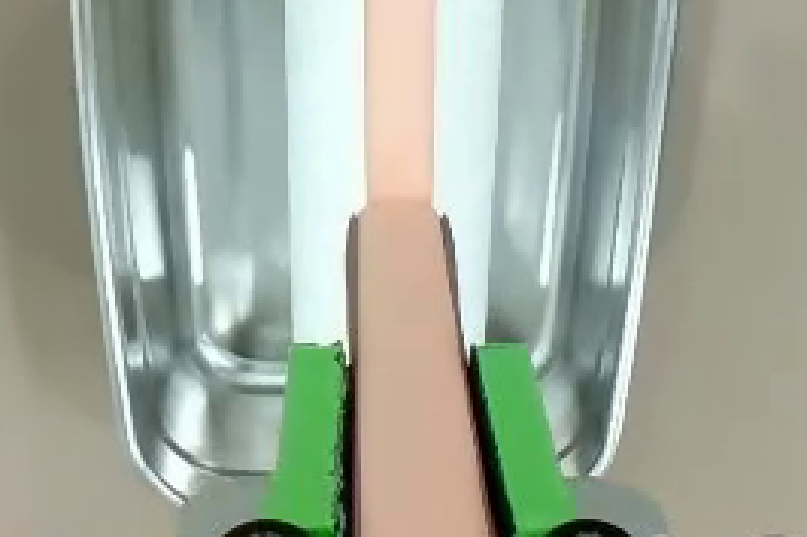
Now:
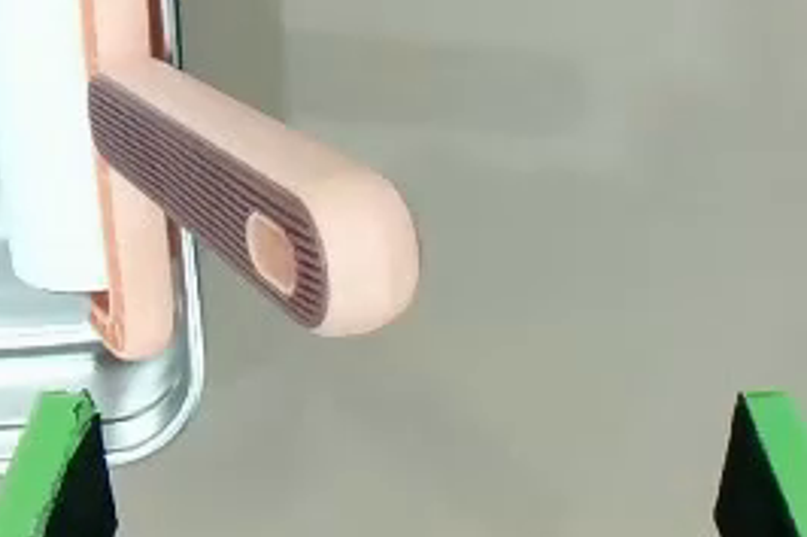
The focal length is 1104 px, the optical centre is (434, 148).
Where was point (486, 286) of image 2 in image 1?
out of view
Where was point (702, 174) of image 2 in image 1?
out of view
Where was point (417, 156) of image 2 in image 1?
[805, 239]
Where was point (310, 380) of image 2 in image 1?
[663, 436]
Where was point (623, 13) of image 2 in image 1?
out of view
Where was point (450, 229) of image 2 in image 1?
out of view
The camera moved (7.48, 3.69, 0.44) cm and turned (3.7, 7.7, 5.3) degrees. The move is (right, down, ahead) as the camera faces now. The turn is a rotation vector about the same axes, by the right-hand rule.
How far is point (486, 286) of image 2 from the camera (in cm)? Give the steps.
In image 1: out of view, so can't triangulate
Depth by eye ≈ 33.7 cm
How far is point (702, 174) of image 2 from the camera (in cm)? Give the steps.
In image 1: out of view, so can't triangulate
Depth by eye ≈ 33.9 cm
